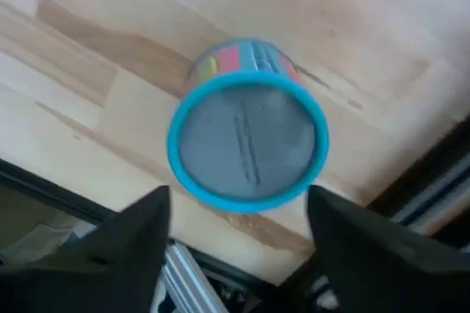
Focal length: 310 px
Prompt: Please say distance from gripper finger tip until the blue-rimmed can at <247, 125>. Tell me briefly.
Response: The distance from the fingertips to the blue-rimmed can at <247, 125> is 3.6 centimeters.

